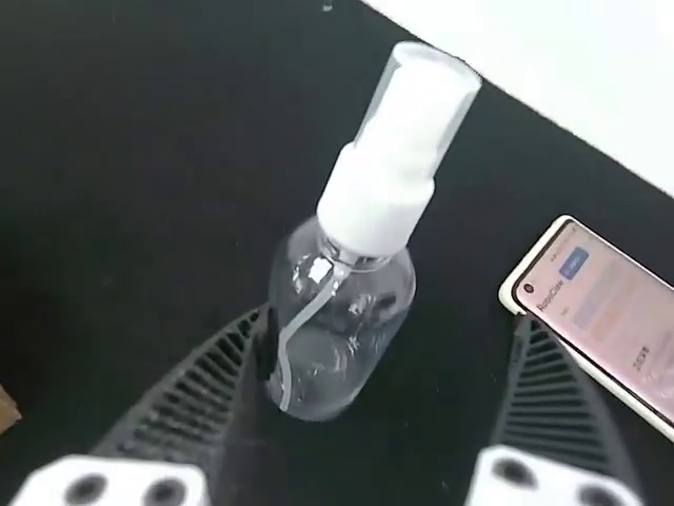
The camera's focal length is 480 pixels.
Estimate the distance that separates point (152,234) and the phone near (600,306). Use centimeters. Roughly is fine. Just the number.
22
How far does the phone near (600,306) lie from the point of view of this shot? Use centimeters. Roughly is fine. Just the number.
23
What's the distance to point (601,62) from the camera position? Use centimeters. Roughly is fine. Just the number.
31
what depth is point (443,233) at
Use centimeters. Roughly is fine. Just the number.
25
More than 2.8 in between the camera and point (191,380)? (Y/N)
Y
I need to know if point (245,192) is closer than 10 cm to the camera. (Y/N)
N
